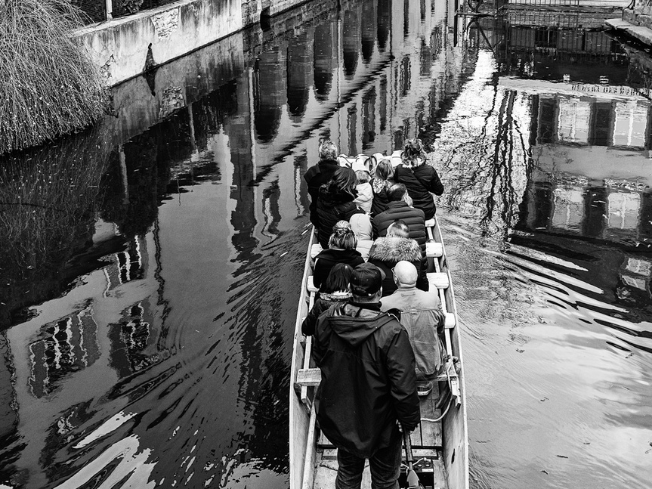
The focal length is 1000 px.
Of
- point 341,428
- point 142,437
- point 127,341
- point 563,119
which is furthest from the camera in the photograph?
point 563,119

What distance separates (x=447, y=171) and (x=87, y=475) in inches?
348

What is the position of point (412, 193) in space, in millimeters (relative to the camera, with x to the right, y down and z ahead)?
(895, -526, 10363)

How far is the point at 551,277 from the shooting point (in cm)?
1106

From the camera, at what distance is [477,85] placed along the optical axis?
21.3 metres

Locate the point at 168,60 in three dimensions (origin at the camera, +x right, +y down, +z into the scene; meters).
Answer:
(-3.79, -4.41, 24.35)

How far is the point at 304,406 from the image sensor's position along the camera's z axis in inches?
272

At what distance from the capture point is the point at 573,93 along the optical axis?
20.6 meters

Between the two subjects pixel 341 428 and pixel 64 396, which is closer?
pixel 341 428

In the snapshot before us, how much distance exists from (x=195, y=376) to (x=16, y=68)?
8.65m

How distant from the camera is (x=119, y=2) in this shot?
2263 centimetres

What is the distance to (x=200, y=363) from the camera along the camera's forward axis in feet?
29.8

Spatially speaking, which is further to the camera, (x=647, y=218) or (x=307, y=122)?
(x=307, y=122)

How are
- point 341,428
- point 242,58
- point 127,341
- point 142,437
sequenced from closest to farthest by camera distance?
point 341,428 < point 142,437 < point 127,341 < point 242,58

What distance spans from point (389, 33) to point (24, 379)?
21.8m

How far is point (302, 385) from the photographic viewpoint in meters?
6.91

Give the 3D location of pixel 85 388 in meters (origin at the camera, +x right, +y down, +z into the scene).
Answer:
(-2.09, 1.25, 8.73)

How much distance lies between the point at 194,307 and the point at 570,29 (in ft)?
71.3

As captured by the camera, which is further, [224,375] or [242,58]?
[242,58]

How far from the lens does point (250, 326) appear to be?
9816 mm

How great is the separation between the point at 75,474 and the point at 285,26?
2465 cm

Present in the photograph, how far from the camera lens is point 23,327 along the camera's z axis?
10.1m

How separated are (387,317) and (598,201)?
876 cm
